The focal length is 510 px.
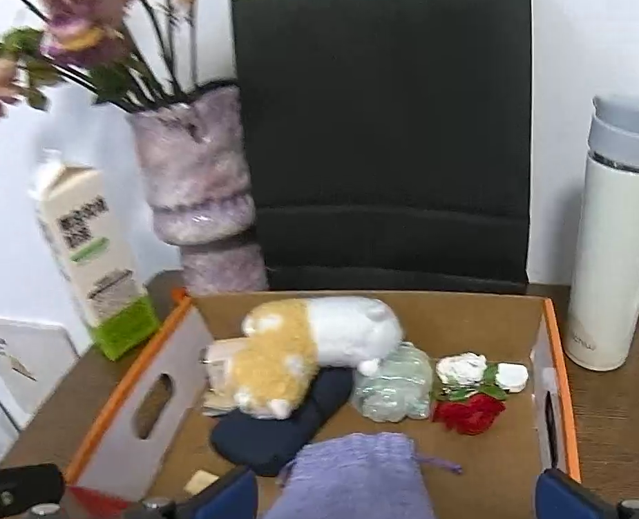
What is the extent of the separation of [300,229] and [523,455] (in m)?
0.280

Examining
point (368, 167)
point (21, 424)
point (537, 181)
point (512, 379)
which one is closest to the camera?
point (512, 379)

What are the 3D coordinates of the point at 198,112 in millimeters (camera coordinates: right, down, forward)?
(-114, -138, 456)

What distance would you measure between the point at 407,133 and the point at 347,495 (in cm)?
27.6

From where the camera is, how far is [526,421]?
361 mm

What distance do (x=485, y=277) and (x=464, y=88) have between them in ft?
0.546

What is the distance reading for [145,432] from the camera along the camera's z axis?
15.37 inches

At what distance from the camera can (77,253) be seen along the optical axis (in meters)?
0.476

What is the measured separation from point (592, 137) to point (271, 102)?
0.851 ft

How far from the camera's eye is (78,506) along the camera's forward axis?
36.2 centimetres

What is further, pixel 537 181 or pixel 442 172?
pixel 537 181

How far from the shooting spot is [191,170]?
481mm

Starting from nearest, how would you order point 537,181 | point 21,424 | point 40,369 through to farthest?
point 537,181
point 40,369
point 21,424

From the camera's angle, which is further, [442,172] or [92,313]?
[92,313]

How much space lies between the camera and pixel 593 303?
14.54 inches

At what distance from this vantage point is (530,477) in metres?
0.317

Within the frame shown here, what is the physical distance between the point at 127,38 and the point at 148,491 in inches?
14.57

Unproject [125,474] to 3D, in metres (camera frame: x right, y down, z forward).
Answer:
(-0.154, 0.155, 0.349)

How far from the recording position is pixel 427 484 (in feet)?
1.082

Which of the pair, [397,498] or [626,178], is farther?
[626,178]

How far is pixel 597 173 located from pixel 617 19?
0.594 ft

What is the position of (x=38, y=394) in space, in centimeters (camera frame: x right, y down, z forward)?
(-71.9, 29.8, 112.3)

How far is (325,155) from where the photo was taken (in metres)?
0.439
